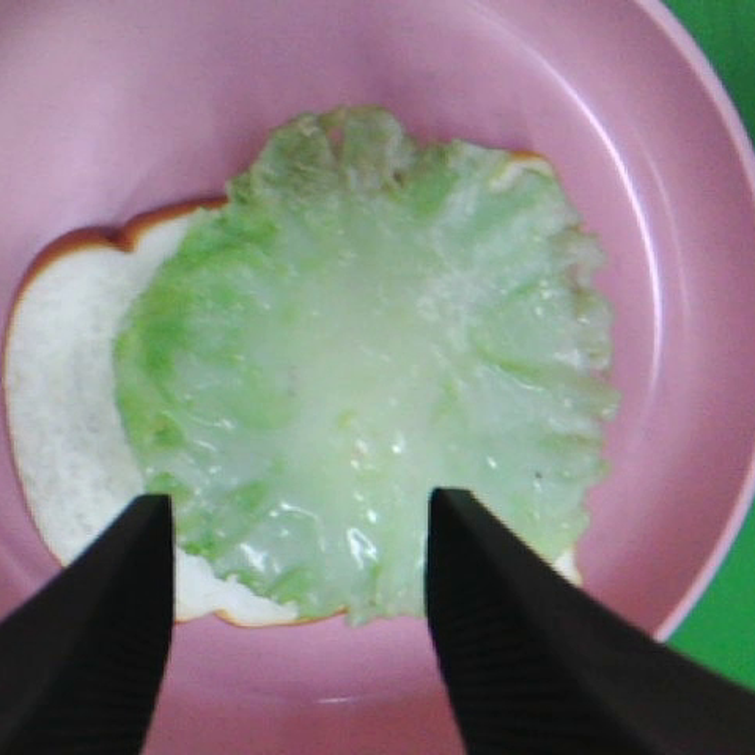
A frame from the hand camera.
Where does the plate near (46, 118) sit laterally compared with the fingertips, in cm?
Left by 5.5cm
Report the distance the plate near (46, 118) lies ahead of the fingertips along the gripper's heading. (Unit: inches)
About 3.2in
